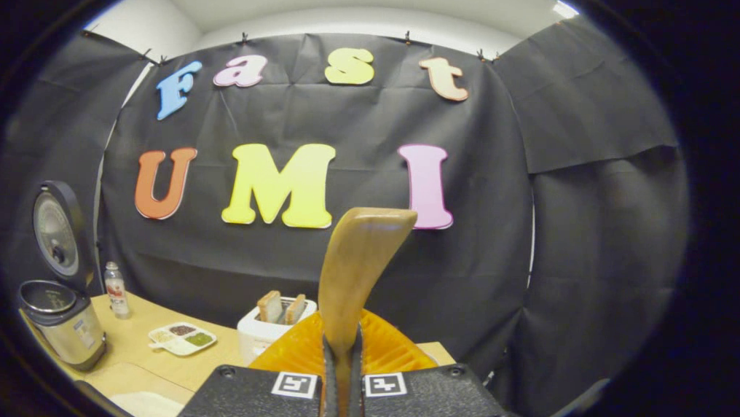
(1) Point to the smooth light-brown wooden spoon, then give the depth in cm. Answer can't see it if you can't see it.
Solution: column 355, row 271, 9 centimeters
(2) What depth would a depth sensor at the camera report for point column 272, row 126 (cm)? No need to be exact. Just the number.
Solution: 73
